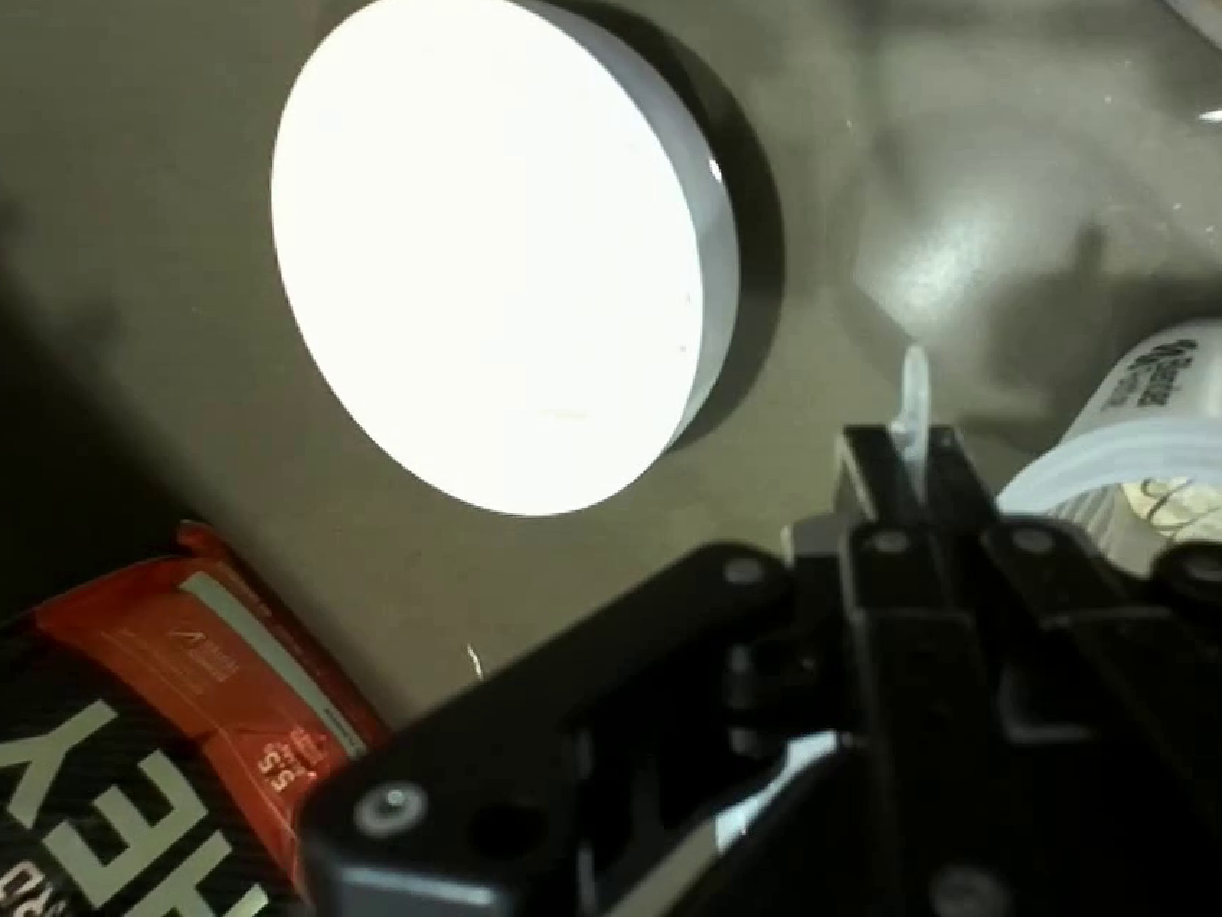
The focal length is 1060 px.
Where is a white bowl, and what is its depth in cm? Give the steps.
Pixel: (502, 201)
Edge pixels: (313, 53), (684, 425)
Apparent size = sqrt((684 - 313)**2 + (425 - 53)**2) = 525 px
Actual size ~ 16.3 cm
Distance from the camera = focal length * actual size / apparent size = 1060 * 16.3 / 525 = 32.9 cm
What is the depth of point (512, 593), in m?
0.47
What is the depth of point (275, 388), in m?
0.49
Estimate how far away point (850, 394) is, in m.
0.36
